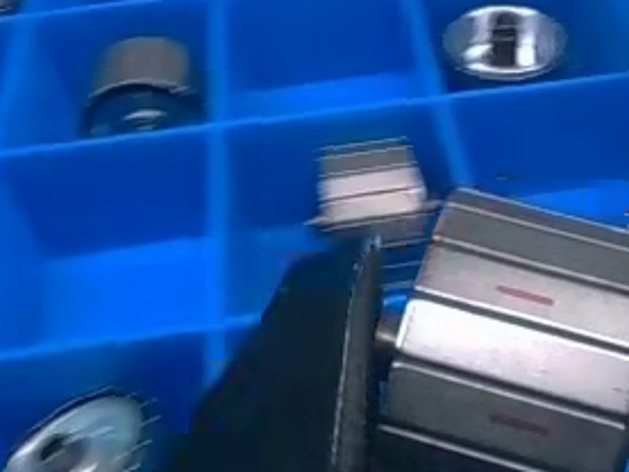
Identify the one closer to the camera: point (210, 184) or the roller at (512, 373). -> The roller at (512, 373)
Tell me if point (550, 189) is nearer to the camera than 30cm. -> Yep
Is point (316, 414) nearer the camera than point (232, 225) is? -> Yep
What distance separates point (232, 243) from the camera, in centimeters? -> 19.7cm
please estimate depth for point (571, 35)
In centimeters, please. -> 23.6cm
